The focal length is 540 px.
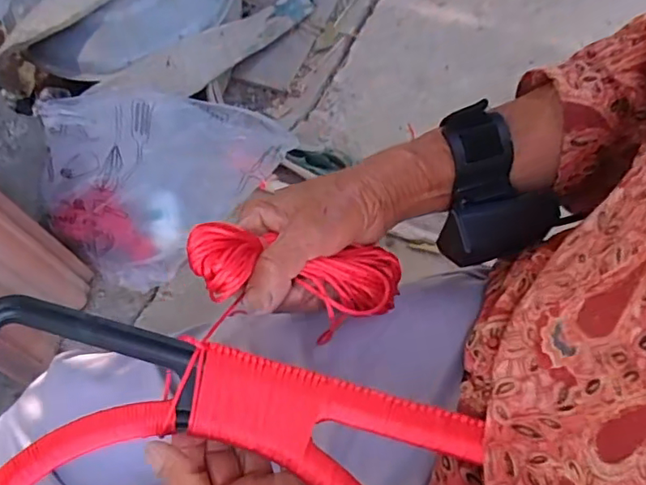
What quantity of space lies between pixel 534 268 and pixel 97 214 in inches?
26.51

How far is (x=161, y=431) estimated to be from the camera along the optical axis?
277mm

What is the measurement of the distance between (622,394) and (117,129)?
0.75m

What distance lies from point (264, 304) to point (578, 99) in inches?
8.71

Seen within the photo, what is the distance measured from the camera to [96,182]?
0.85 meters

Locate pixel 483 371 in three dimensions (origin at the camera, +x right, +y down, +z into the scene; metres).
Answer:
(0.090, 0.076, 0.326)

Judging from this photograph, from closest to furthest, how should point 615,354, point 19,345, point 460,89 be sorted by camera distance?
1. point 615,354
2. point 19,345
3. point 460,89

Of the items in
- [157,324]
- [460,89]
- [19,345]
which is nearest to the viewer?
[19,345]

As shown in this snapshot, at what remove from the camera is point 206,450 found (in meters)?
0.29

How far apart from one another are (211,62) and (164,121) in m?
0.26

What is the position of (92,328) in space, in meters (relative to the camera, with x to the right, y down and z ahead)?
(-0.131, 0.049, 0.290)

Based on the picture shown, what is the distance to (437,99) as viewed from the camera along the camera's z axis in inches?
45.75

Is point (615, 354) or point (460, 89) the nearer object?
point (615, 354)

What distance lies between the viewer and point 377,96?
1124 mm

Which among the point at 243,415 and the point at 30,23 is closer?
the point at 243,415

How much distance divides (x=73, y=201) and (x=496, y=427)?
78.2cm

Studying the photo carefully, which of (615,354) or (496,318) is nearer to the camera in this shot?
(615,354)

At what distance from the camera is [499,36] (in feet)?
4.03

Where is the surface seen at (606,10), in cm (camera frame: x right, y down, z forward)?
(60.0, -49.3, 135.8)

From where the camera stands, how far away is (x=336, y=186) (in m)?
0.34

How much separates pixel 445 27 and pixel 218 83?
1.627 feet

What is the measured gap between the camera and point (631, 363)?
23.8cm

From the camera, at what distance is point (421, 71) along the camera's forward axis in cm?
116.6
